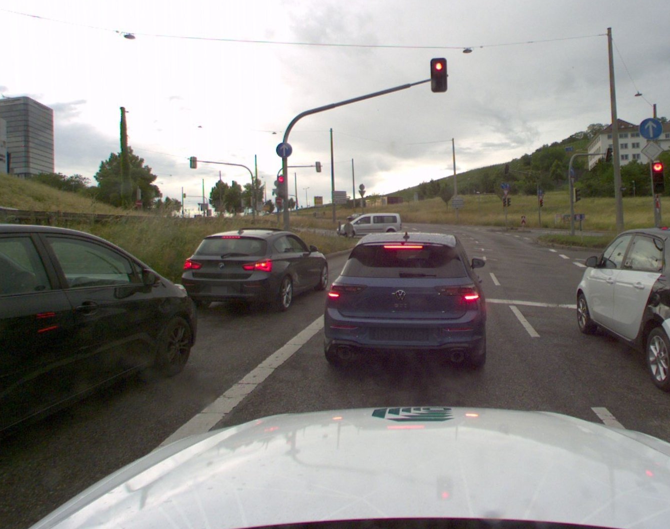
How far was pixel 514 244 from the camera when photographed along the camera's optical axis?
27179mm

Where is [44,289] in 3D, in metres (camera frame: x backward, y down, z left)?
(-3.84, 0.16, 2.03)

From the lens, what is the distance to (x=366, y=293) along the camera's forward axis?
16.1ft

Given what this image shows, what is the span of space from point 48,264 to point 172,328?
1550 mm

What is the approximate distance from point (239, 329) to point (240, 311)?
86cm

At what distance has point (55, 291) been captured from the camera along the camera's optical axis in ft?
12.7

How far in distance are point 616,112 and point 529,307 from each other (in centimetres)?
2221

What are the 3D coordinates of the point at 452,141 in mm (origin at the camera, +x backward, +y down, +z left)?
(-65033, -16975, -16700)

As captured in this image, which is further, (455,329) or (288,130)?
(288,130)

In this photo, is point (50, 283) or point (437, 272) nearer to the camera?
point (50, 283)

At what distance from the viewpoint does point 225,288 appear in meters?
8.40

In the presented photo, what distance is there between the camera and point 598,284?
5.89 metres

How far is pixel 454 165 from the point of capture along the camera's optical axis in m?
65.2

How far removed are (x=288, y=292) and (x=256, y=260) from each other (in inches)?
42.4

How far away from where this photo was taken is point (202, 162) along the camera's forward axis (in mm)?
42583

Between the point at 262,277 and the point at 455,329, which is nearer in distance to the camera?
the point at 455,329

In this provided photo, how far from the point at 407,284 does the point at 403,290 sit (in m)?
0.08

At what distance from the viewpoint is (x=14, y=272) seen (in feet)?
12.9

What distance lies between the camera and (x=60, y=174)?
69511mm

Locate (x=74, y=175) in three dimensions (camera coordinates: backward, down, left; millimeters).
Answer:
(-72654, -12519, 35406)

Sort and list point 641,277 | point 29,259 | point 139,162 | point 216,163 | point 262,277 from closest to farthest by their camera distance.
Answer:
point 29,259, point 641,277, point 262,277, point 216,163, point 139,162

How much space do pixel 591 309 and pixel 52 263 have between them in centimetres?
612

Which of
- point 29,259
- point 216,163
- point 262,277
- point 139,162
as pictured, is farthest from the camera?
point 139,162
